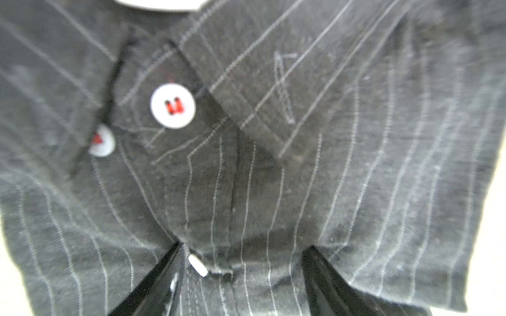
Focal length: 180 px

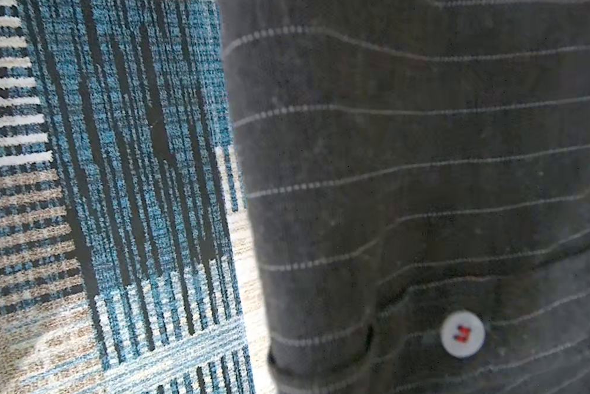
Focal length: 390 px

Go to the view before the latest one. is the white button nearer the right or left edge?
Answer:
left
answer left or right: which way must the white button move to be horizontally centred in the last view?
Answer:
left
